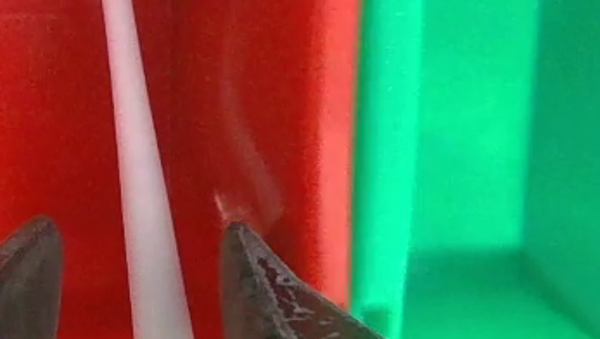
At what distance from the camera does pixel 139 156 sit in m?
0.14

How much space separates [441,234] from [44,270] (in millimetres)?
148

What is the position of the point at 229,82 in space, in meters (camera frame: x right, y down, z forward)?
(-0.015, -0.018, 0.155)

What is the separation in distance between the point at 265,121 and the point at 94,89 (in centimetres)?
6.2

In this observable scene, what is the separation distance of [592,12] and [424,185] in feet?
0.22

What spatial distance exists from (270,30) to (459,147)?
0.11 meters

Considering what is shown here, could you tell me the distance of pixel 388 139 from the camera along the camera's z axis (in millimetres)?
132

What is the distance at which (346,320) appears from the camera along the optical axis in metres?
0.10

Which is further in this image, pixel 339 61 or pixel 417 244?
pixel 417 244

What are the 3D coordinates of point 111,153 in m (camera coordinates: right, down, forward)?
(-0.048, -0.004, 0.187)

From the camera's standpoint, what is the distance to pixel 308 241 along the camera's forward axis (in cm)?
13.0

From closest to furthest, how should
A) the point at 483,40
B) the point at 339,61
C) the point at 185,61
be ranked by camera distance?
the point at 339,61 → the point at 185,61 → the point at 483,40

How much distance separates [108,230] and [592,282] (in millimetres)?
137

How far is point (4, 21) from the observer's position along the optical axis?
169 millimetres

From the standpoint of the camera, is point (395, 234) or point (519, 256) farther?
point (519, 256)

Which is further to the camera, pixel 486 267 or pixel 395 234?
pixel 486 267

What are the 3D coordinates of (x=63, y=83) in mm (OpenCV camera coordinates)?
(-59, -21, 178)

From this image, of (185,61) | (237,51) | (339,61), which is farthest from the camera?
(185,61)

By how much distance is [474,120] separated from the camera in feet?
0.78

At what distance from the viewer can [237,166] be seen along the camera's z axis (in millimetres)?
154

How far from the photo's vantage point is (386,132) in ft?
0.43

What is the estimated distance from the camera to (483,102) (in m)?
0.24

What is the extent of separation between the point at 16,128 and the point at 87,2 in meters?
0.04
